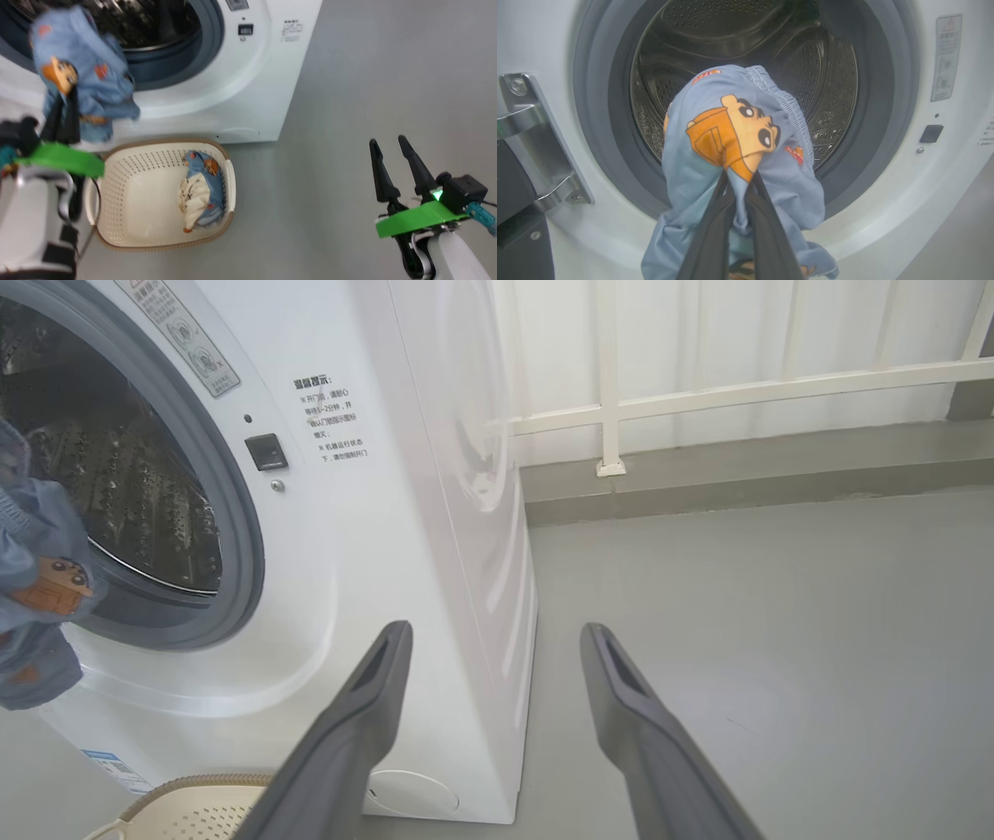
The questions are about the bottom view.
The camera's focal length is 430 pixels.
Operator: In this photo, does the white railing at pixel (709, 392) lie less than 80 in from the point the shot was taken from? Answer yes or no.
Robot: Yes
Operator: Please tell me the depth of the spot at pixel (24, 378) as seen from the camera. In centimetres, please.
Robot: 41.9
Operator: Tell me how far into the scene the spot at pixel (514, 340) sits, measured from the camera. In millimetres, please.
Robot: 1118
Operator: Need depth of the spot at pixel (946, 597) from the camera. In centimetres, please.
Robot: 68.3
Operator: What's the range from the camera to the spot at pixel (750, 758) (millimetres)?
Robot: 515
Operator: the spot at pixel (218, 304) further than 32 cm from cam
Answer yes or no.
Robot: No
